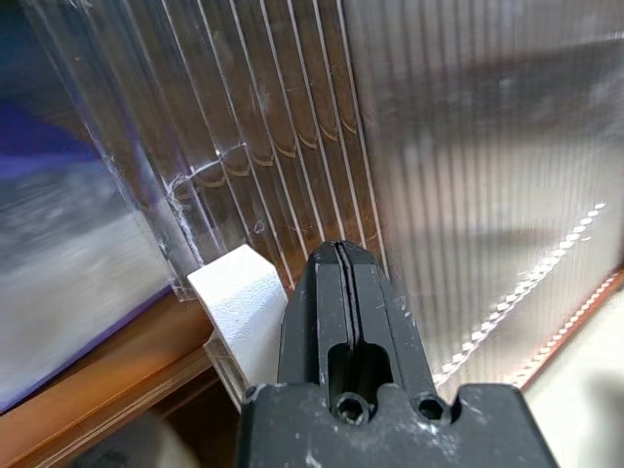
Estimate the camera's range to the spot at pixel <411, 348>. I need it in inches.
2.8 in

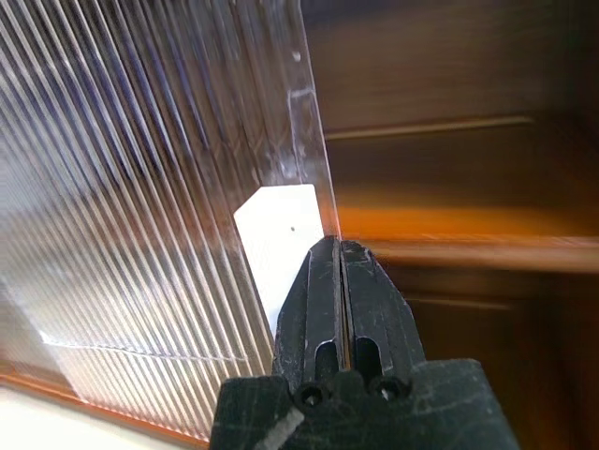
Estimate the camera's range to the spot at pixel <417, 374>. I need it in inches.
2.5 in

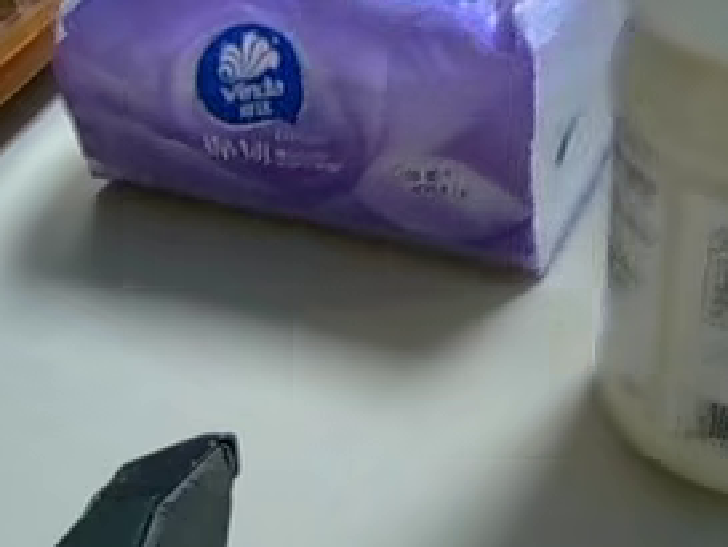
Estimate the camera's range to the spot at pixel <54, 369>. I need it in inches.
8.5 in

